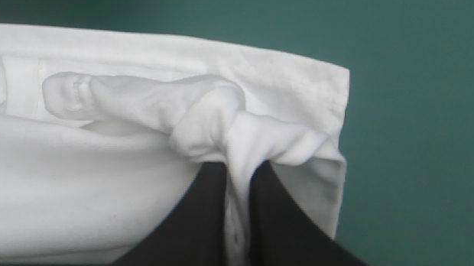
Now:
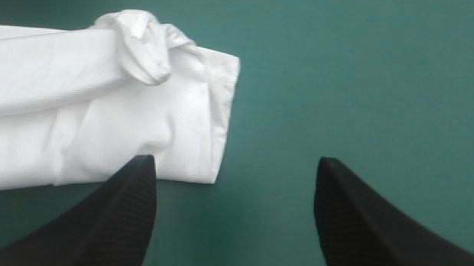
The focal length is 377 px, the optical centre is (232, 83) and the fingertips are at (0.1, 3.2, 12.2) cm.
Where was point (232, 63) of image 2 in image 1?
[341, 78]
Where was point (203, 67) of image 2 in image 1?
[300, 83]
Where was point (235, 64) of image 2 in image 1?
[345, 79]
